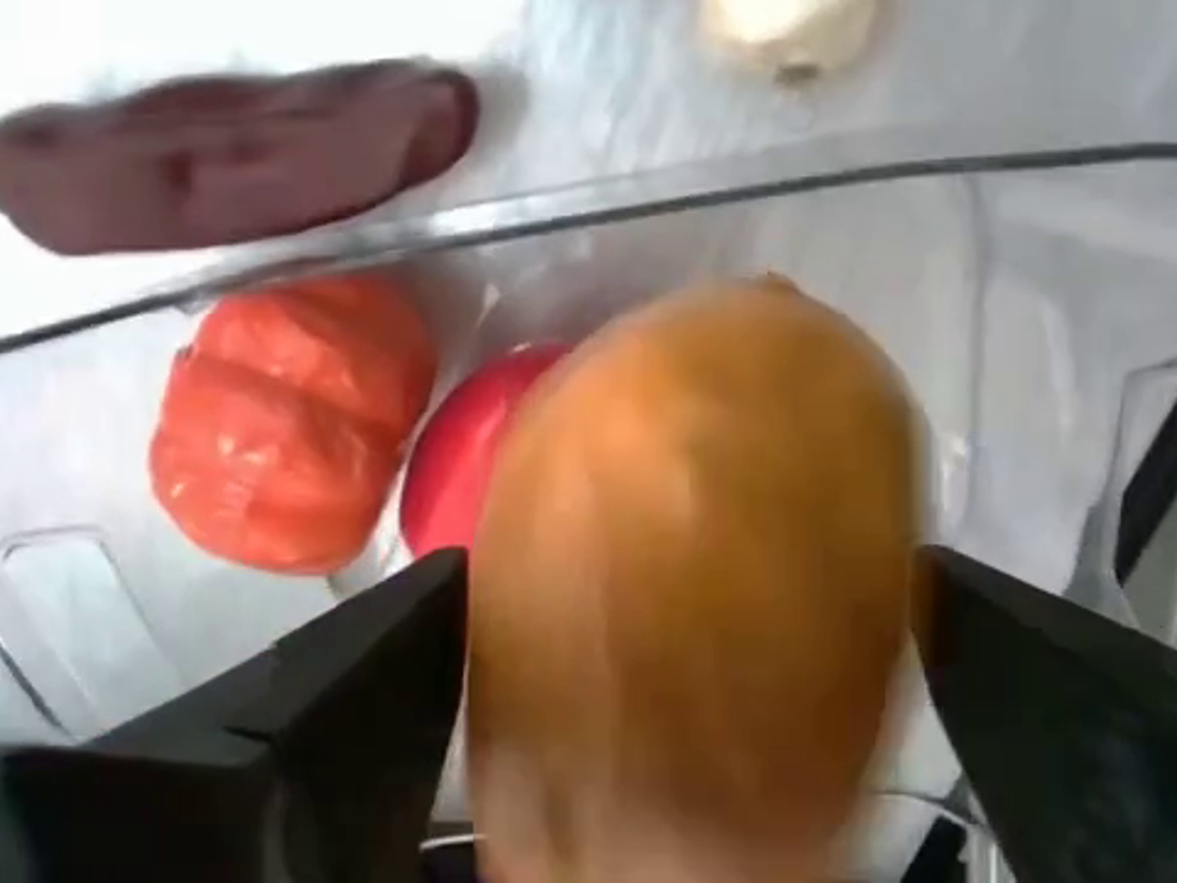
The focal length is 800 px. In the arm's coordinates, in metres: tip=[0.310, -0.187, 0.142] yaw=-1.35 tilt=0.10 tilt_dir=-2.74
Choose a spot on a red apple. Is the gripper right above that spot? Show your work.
Red apple: pixel (445, 481)
Going straight down, the gripper lands at: (691, 586)
Error right in the picture ≈ -0.049 m
Error up in the picture ≈ -0.022 m (measured in the arm's xy plane; from this camera angle, the point appears above the landing spot)
Picture right, in the arm's axes = (cos(yaw), sin(yaw)) = (cos(-1.35), sin(-1.35)) = (0.219, -0.976)
Picture up, in the arm's axes = (-sin(yaw), cos(yaw)) = (0.976, 0.219)
Move = error right × picture right + error up × picture up = -0.049 × (0.219, -0.976) + (-0.022) × (0.976, 0.219) = (-0.032, 0.043) m
Goal = tip + move = (0.310, -0.187) + (-0.032, 0.043) = (0.278, -0.144) m
Distance to move = √((-0.032)² + 0.043²) = 0.054 m
Lined up (within 0.02 m)? 0.054 ≥ 0.02, so no
